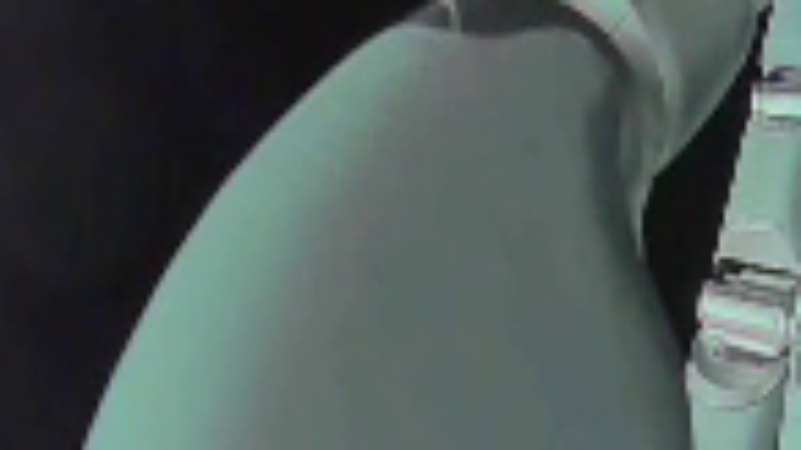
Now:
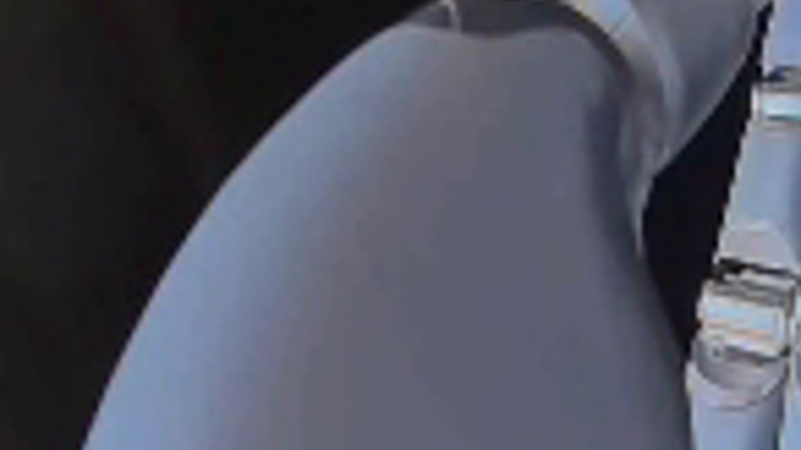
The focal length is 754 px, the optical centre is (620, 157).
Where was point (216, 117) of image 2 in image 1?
[225, 111]
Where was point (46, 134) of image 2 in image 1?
[55, 131]
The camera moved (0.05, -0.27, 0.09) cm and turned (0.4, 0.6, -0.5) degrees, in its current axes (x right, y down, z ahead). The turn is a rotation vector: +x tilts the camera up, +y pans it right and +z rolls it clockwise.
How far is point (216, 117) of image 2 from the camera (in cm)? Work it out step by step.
Match in image 1: (225, 111)
Lens distortion: too large to triangulate
Depth by eye ≈ 67.6 cm
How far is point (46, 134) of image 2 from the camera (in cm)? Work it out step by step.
Match in image 1: (55, 131)
Lens distortion: too large to triangulate
Depth by eye ≈ 74.5 cm
